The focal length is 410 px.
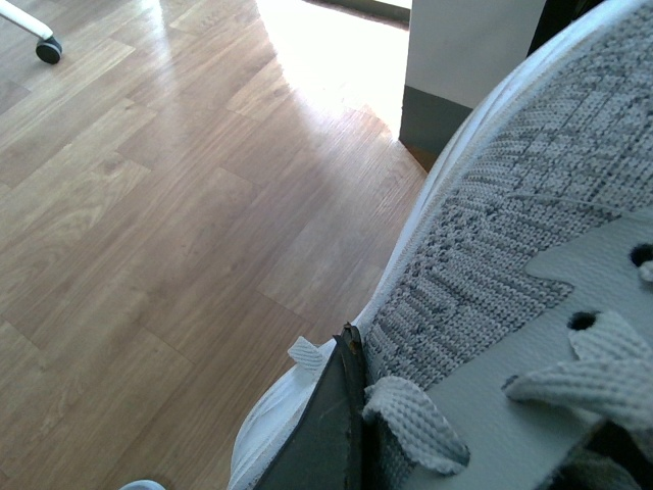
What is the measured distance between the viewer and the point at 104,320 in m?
0.599

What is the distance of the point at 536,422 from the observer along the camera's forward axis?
6.4 centimetres

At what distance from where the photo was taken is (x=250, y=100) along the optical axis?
847mm

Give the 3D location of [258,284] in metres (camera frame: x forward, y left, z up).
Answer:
(0.608, 0.100, -0.050)

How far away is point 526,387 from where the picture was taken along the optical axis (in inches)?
2.50

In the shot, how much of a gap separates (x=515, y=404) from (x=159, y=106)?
3.101ft

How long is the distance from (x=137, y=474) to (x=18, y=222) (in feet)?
1.679

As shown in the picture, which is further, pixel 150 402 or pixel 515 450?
pixel 150 402

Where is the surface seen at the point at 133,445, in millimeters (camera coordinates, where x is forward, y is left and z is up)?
(506, 242, -244)

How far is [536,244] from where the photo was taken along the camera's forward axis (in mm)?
76

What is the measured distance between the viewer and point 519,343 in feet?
0.226

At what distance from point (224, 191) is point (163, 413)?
372mm

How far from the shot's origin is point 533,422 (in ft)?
0.210

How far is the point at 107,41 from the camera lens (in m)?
1.012

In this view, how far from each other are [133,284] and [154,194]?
0.182 metres

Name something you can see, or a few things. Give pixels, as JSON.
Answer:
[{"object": "chair caster", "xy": [47, 48]}]

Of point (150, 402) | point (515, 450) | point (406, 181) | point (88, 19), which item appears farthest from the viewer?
point (88, 19)

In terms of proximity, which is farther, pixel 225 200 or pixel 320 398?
pixel 225 200
